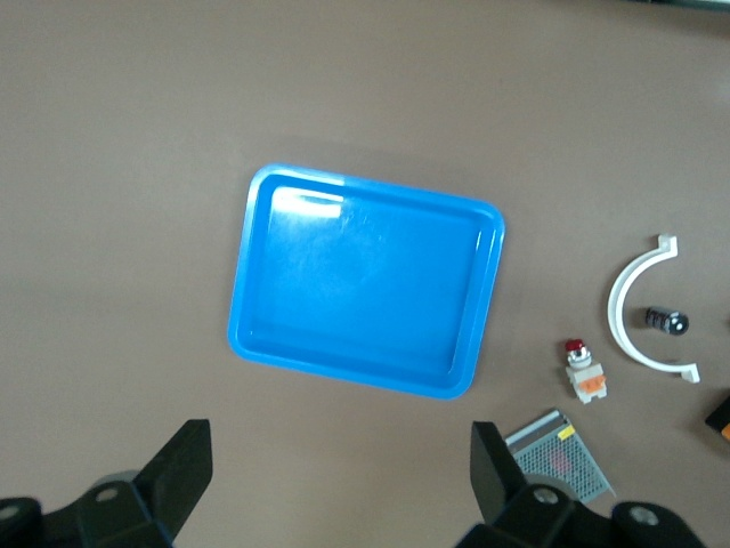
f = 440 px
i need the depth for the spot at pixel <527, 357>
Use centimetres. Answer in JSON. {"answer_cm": 61.1}
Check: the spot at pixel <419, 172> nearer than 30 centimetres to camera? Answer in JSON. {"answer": false}
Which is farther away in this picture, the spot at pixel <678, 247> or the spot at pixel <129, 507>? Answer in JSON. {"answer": "spot at pixel <678, 247>"}
